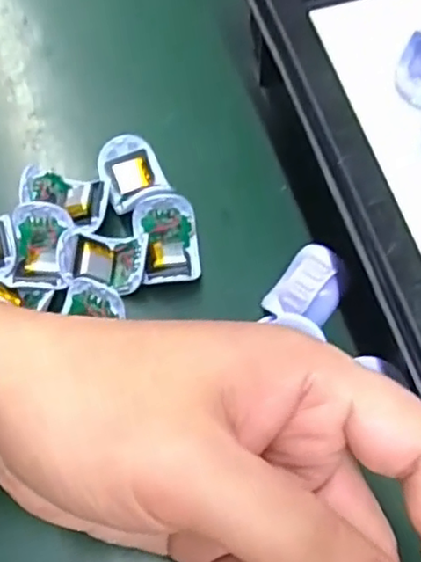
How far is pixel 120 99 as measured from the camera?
0.359 m

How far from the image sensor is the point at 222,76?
0.359 m

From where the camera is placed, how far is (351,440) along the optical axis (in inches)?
6.42

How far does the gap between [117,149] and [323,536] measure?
0.242m

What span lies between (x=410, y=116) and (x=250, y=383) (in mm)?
241

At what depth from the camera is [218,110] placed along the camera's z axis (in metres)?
0.354

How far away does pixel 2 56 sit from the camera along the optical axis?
1.223 ft

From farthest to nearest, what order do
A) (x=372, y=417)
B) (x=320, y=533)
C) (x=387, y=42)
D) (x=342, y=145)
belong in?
(x=387, y=42)
(x=342, y=145)
(x=372, y=417)
(x=320, y=533)

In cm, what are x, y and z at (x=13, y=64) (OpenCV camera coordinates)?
(-10.9, -11.6, 37.0)

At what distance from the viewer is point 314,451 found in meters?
0.165

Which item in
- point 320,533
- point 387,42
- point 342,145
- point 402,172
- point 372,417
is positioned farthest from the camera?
point 387,42

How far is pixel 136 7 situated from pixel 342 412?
30.5 centimetres

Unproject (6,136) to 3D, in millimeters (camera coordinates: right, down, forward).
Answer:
(-109, -74, 351)

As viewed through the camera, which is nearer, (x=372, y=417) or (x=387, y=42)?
(x=372, y=417)

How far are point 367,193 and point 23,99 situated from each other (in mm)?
209

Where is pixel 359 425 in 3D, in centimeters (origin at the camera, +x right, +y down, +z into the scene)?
(4.0, 3.8, 16.1)

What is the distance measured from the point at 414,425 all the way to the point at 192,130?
0.232m

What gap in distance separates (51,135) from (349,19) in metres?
0.182

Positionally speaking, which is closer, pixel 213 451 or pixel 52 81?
pixel 213 451

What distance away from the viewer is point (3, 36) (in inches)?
14.98

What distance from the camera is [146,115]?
1.169 ft

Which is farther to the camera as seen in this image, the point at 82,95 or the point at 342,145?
the point at 82,95

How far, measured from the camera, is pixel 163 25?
37.6 centimetres
